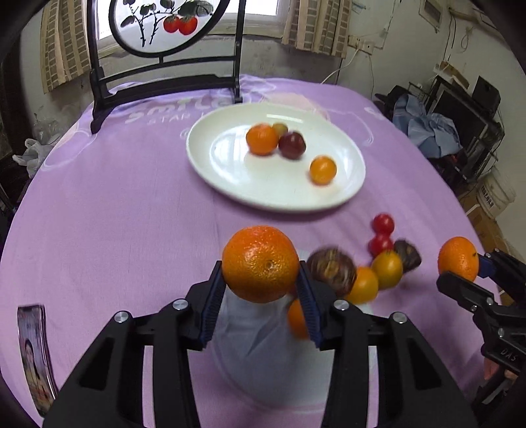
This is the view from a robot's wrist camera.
Would you say the dark red fruit at pixel 292,146 is wider than 20 millimetres?
A: Yes
B: No
A
Not the pixel distance, the real one: how far is the dark red fruit at pixel 292,146 from the small orange fruit at pixel 322,170?
A: 57 millimetres
B: 89 millimetres
A
